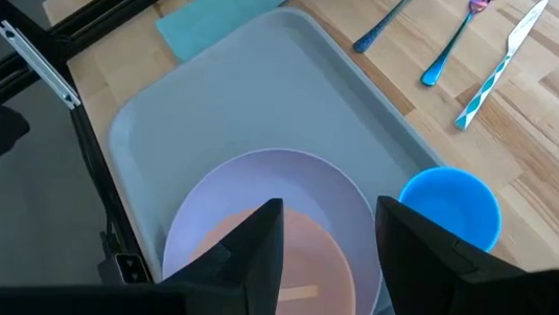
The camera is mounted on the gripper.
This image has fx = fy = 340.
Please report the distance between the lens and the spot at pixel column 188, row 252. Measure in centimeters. 41.6 centimeters
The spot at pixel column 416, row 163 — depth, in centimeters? 39.8 centimeters
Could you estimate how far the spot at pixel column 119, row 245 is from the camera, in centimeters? 44.4 centimeters
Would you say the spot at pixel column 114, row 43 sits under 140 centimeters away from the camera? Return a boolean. true
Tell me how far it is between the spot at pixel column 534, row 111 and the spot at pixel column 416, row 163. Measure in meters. 0.156 meters
